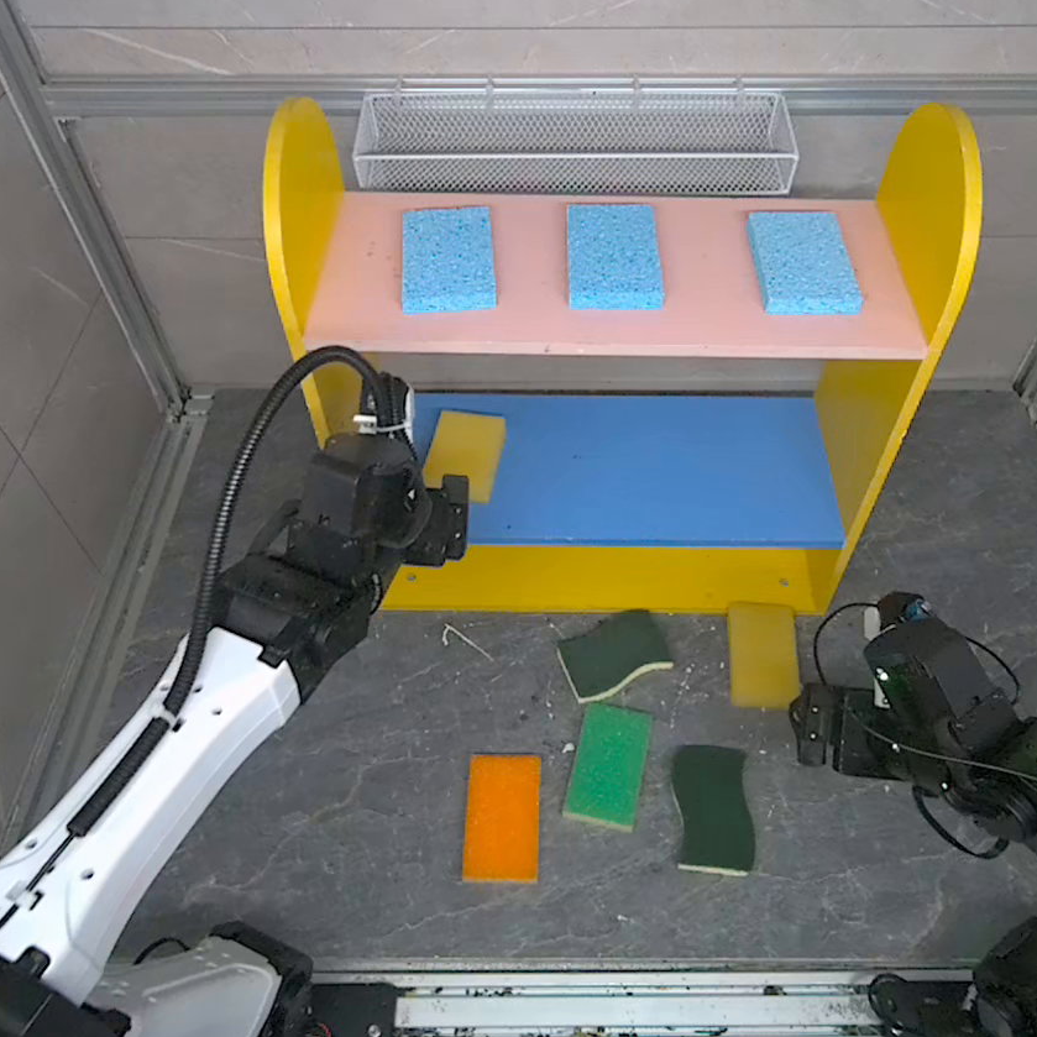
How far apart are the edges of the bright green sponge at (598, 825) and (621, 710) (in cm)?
11.2
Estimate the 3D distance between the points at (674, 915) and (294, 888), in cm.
34.8
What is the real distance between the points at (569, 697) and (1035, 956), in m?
0.46
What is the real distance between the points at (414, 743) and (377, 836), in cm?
9.4
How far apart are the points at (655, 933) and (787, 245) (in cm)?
61.4
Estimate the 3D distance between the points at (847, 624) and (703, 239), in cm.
48.0
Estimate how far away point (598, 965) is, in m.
0.80
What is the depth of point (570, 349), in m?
0.70
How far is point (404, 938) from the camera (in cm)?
79.8
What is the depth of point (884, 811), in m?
0.88
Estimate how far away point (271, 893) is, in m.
0.83
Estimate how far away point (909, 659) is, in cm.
60.9
